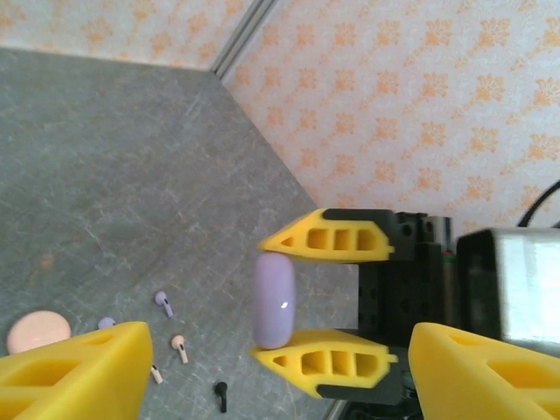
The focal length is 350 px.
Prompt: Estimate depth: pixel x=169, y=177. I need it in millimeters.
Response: It's about 563 millimeters away.

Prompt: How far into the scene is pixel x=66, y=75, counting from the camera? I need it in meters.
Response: Estimated at 0.552 meters.

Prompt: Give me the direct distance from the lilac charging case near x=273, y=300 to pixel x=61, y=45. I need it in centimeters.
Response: Around 64.8 centimeters, point to point.

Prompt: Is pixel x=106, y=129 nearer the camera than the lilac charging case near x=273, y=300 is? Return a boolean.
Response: False

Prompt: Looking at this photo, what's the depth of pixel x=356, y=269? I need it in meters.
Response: It's about 0.758 meters away.

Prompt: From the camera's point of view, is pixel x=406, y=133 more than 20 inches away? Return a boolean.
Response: True

